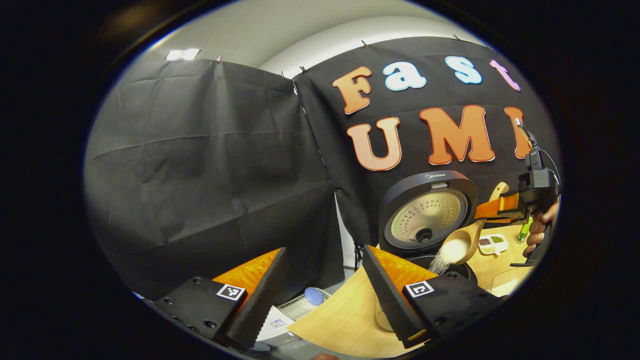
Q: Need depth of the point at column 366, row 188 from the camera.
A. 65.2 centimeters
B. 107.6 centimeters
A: B.
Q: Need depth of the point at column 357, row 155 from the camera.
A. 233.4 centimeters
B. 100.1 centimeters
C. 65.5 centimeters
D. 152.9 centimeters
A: B.
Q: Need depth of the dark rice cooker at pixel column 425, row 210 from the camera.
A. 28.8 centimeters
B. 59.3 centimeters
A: A.
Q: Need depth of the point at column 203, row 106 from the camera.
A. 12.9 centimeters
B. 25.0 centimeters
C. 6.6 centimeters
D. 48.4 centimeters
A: D.
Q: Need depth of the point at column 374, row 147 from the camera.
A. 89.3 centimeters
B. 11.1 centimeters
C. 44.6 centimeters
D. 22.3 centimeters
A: A.
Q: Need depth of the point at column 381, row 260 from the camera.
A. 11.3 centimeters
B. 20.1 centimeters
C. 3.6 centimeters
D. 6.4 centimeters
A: A.
